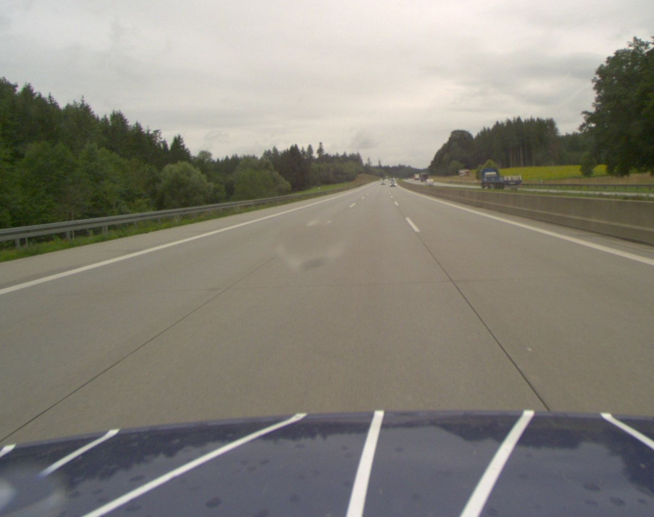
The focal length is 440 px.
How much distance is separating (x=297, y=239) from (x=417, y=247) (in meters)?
4.53

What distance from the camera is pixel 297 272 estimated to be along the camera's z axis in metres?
9.10

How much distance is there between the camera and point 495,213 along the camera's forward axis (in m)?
20.7

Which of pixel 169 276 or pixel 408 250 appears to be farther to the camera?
pixel 408 250

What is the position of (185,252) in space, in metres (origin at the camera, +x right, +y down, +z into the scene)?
(-3.79, -0.28, 12.94)

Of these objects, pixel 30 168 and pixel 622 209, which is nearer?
pixel 622 209

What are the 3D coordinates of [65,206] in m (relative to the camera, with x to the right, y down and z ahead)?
(-27.51, -6.03, 51.06)

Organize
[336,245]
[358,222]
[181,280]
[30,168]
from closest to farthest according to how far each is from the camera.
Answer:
1. [181,280]
2. [336,245]
3. [358,222]
4. [30,168]

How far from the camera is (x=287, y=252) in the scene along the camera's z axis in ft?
38.8

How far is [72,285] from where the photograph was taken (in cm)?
911

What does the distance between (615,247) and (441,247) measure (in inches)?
160

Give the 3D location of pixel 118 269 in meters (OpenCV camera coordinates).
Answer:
(-4.52, 0.14, 10.67)

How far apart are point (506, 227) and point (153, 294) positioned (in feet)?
36.8

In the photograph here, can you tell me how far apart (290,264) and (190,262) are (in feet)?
8.34

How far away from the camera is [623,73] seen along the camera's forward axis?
225 feet

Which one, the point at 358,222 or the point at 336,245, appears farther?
the point at 358,222

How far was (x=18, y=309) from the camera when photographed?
7.50 m

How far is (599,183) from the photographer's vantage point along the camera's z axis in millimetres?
44516

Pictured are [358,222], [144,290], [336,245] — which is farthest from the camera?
[358,222]

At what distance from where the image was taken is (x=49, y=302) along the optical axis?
310 inches

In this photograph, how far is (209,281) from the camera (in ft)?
28.5

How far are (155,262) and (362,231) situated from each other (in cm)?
710

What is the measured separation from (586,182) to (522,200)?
150ft
